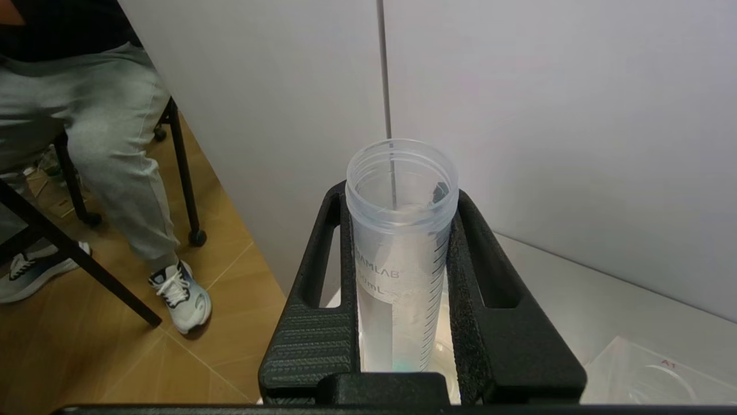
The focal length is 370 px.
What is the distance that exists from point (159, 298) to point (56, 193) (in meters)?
0.961

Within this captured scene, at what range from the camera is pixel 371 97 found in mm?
346

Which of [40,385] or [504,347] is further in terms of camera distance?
[40,385]

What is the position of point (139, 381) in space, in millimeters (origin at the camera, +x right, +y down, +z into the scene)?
(-674, 530, 1102)

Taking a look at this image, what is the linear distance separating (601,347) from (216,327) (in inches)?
45.52

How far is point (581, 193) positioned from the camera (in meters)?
0.286

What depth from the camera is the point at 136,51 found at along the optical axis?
1080 mm

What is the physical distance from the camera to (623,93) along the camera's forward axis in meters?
0.222

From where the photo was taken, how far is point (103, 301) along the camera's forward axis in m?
1.306

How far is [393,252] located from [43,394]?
1518 mm

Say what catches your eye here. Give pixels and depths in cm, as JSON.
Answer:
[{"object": "emptied test tube", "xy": [397, 254], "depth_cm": 11.0}]

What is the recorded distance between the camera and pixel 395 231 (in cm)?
10.5

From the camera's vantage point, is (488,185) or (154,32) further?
(154,32)

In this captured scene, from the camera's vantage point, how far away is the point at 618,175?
259mm

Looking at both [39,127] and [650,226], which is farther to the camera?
[39,127]

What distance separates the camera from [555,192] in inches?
11.79

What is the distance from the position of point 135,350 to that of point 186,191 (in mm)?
572

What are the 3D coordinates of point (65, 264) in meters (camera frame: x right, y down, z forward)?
(-1.140, 0.229, 1.402)
